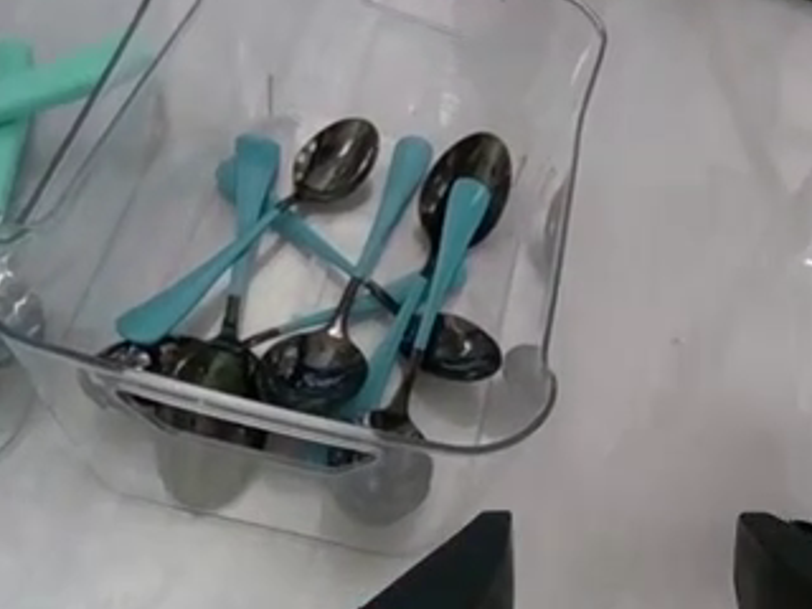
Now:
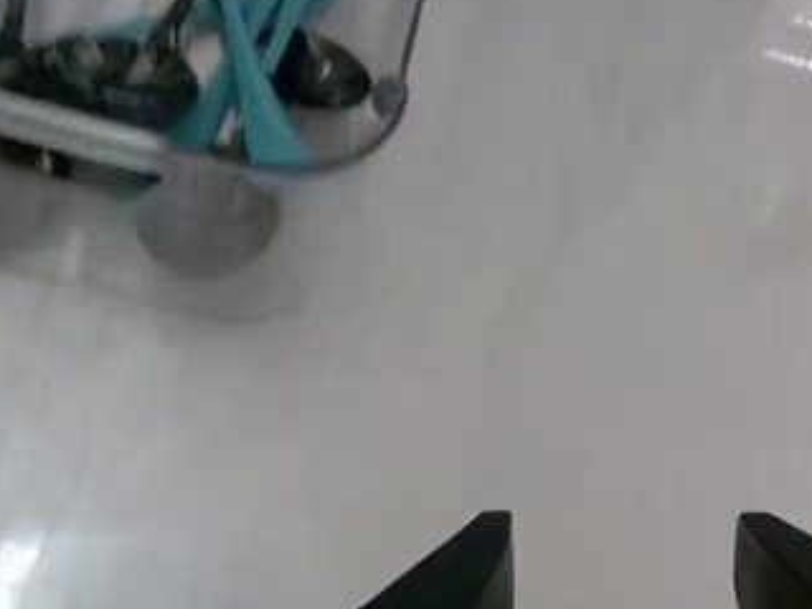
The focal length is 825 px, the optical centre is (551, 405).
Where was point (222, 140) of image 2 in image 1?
[382, 407]
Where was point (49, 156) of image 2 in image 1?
[253, 426]
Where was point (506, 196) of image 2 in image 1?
[609, 439]
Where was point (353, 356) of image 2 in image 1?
hidden
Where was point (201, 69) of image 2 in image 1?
[367, 351]
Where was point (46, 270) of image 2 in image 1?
[245, 517]
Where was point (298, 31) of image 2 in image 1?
[439, 315]
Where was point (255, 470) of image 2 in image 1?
out of view
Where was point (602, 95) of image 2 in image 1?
[684, 348]
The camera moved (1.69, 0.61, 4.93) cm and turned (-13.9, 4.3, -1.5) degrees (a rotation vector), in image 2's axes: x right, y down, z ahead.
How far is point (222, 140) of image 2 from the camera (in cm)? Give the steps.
In image 1: (382, 407)
Lens distortion: small
Without the rotation = (382, 407) rotated by (13.9, -4.3, 1.5) degrees = (313, 195)
Disparity in x = 313 - 222 = 91 px
Pixels from centre = 313 - 551 = -238 px
Depth = (focal length * move right - pixels from centre * move ahead) / disparity = (825 * 1.69 - (-238) * 4.93) / 91 = (1394.25 - (-1173.34)) / 91 = 2567.59 / 91 = 28.2 cm
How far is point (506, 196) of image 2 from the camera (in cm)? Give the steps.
In image 1: (609, 439)
Lens distortion: small
Without the rotation = (609, 439) rotated by (13.9, -4.3, 1.5) degrees = (549, 237)
Disparity in x = 549 - 506 = 43 px
Pixels from centre = 549 - 551 = -2 px
Depth = (focal length * move right - pixels from centre * move ahead) / disparity = (825 * 1.69 - (-2) * 4.93) / 43 = (1394.25 - (-9.86)) / 43 = 1404.11 / 43 = 32.7 cm
